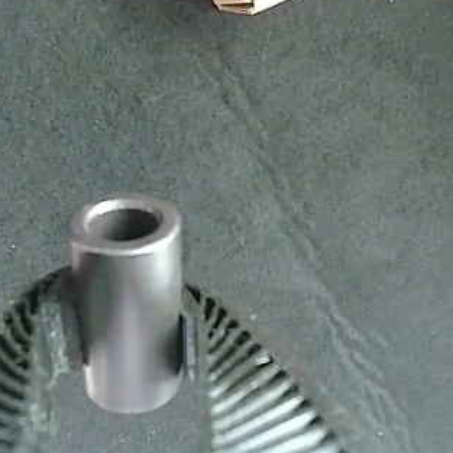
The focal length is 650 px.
Q: Give me the width of the upright dark grey metal sleeve near (126, 274), please.
(1) 20 mm (2) 9 mm (3) 4 mm
A: 1
Q: How long does the upright dark grey metal sleeve near (126, 274) measure from end to end?
(1) 21 mm (2) 172 mm (3) 85 mm (4) 42 mm
A: 4
Q: depth from camera for the upright dark grey metal sleeve near (126, 274)
(1) 71 mm (2) 112 mm (3) 177 mm (4) 45 mm
A: 2
